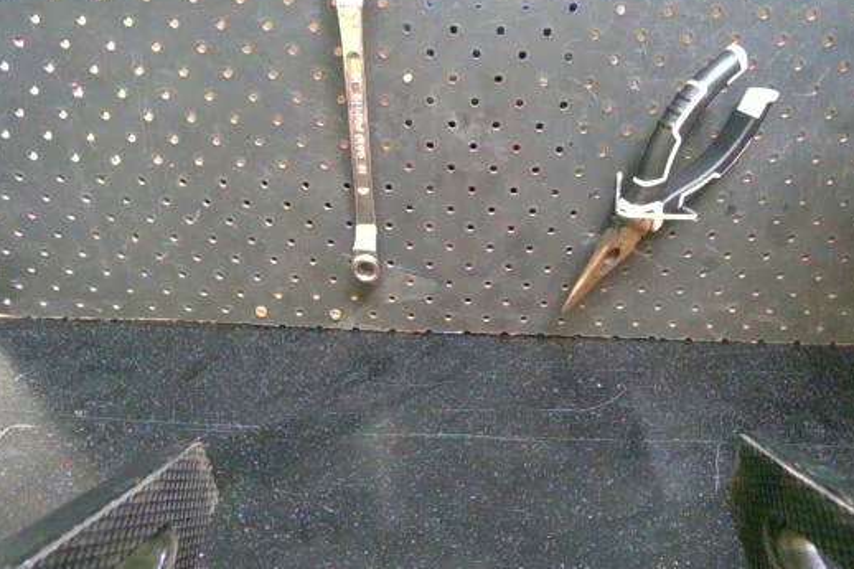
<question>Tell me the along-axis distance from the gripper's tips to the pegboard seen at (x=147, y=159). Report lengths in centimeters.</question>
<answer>I'd say 25.6 cm.</answer>
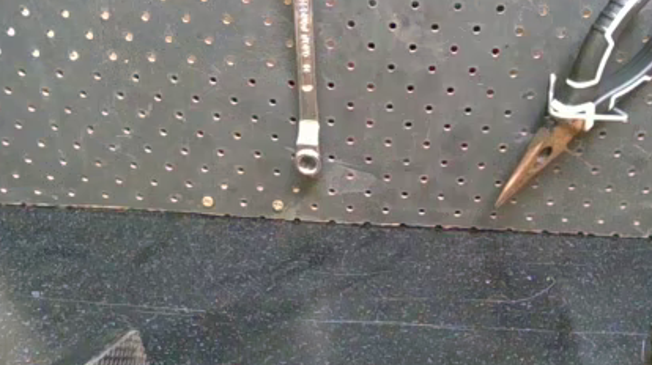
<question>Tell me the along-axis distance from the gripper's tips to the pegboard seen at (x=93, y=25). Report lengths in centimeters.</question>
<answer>I'd say 26.1 cm.</answer>
